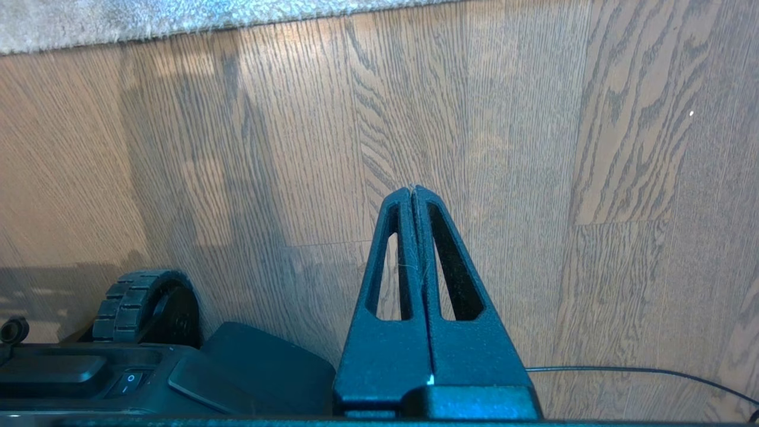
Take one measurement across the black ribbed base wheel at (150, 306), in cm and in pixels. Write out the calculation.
True size: about 12.5 cm
Opposite edges: (101, 304), (198, 309)
Size in pixels = sqrt((198 - 101)^2 + (309 - 304)^2) = 97 px
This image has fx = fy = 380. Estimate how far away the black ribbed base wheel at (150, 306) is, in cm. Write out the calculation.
Distance from the camera = focal length * true size / size in pixels = 380 * 12.5 / 97 = 49.0 cm
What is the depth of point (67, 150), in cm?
47.1
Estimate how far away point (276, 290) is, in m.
0.546
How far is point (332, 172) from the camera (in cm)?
46.7
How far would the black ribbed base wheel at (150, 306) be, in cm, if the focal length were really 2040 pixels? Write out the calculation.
Distance from the camera = focal length * true size / size in pixels = 2040 * 12.5 / 97 = 262.9 cm
